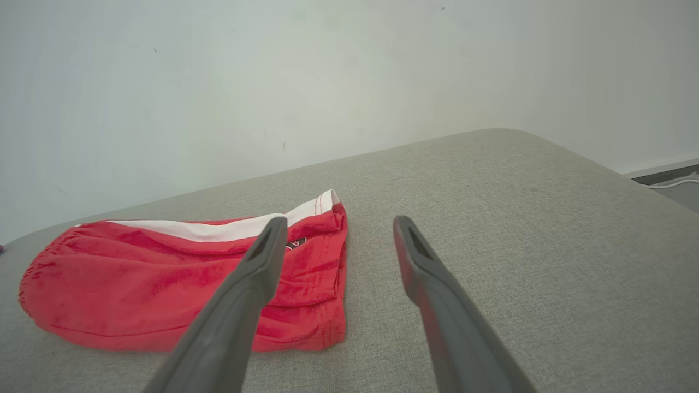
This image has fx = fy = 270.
<question>Roughly how far is the point at (x=579, y=131) from the point at (x=441, y=132) in the actual scene? Reply in plain English.</question>
<answer>They're about 32 cm apart.</answer>
<question>From where this photo was taken, how far away is the point at (x=529, y=82)? Reply in plain English.</question>
<answer>That's 54 cm.</answer>
<question>How far away does the point at (x=265, y=16) sit from the point where this was shot? Reply in plain English.</question>
<answer>47 cm, roughly.</answer>
<question>Quick one: depth of the point at (x=289, y=356)? Reply in plain English.</question>
<answer>Looks like 18 cm.</answer>
<question>Which is nearer in depth, the point at (x=579, y=131) or the point at (x=189, y=60)? Reply in plain English.</question>
<answer>That would be the point at (x=189, y=60).</answer>
<question>How far from the point at (x=289, y=356) is the point at (x=189, y=60)? Reply in plain English.</question>
<answer>Around 57 cm.</answer>
<question>Is the point at (x=441, y=132) farther from the camera than the point at (x=631, y=301), or is it the other way around? Reply in plain English.</question>
<answer>The point at (x=441, y=132), I'd say.</answer>
<question>dist the point at (x=631, y=301) to the point at (x=529, y=82)? Reply in plain English.</question>
<answer>Around 54 cm, point to point.</answer>
